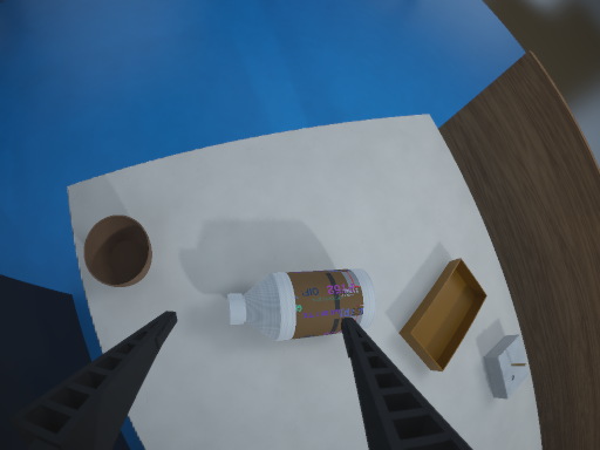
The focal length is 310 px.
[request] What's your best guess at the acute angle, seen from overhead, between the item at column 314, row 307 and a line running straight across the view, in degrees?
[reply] 6
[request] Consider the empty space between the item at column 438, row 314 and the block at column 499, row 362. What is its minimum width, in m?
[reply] 0.08
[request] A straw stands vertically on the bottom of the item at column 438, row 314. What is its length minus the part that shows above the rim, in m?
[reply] 0.02
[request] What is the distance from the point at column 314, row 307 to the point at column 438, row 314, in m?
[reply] 0.22
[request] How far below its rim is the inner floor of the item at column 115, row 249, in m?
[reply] 0.05
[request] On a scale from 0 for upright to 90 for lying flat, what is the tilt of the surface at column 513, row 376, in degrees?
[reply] 90
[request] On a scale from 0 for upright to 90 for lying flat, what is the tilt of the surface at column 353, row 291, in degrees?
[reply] 77
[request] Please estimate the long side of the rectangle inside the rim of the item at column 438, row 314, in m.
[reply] 0.14
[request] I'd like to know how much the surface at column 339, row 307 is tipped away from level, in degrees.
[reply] 12
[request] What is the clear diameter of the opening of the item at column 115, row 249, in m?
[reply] 0.06
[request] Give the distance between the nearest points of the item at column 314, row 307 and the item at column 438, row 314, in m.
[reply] 0.07
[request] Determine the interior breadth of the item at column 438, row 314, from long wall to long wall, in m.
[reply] 0.08
